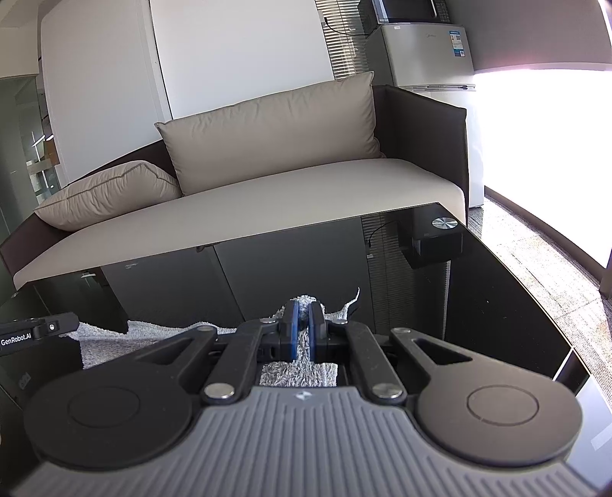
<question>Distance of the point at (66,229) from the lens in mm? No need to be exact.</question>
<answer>1268 millimeters</answer>
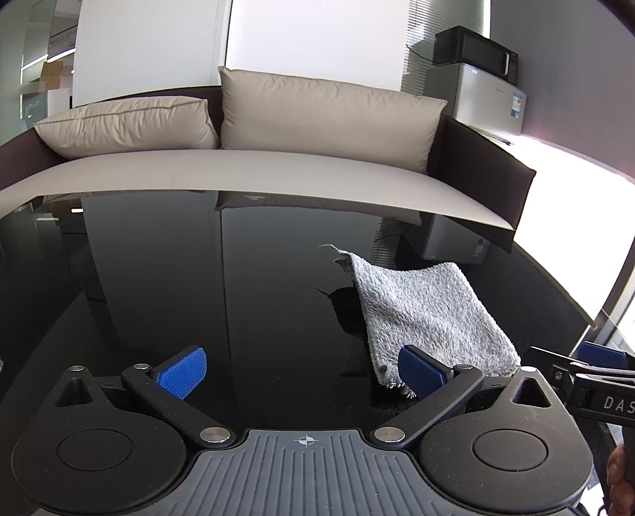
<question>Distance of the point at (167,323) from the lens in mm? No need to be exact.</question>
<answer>237 millimeters</answer>
